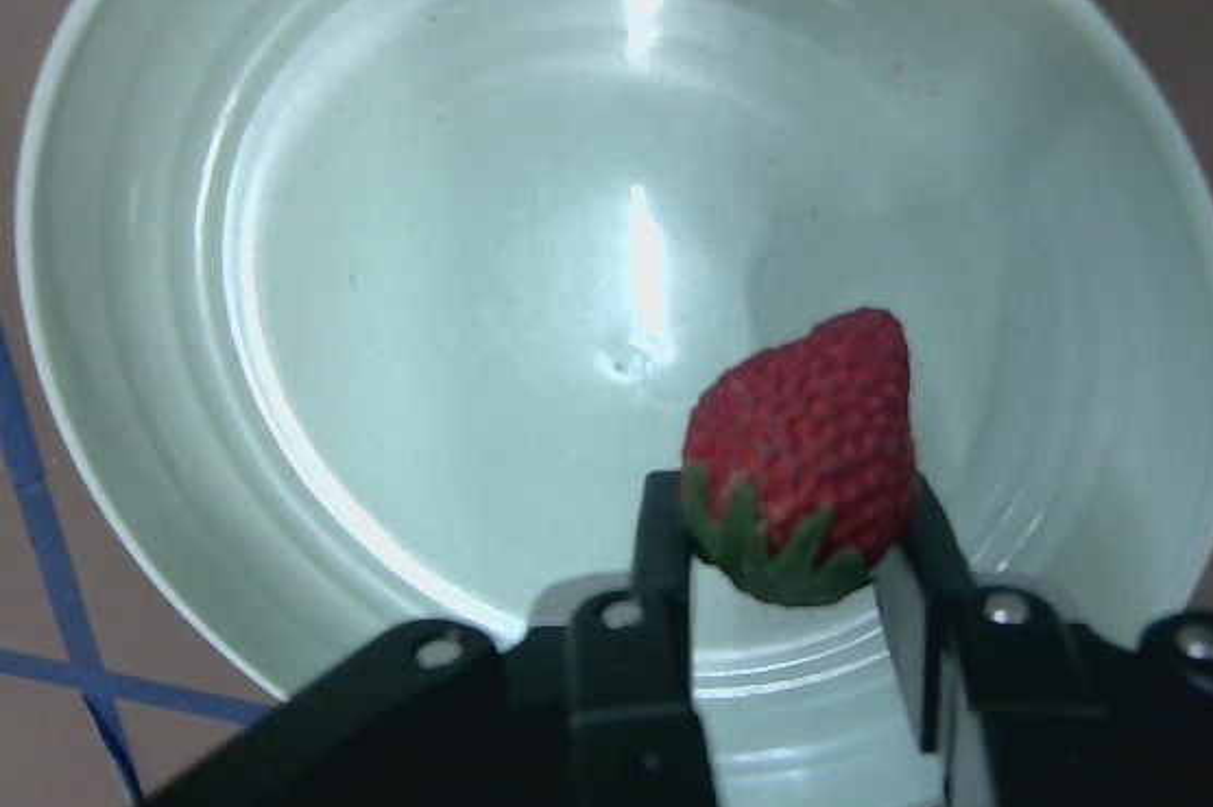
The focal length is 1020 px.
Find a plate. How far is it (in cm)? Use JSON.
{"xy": [487, 105], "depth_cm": 16.9}
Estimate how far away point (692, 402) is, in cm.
18.8
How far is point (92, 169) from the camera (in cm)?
17.4
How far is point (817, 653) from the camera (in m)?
0.203
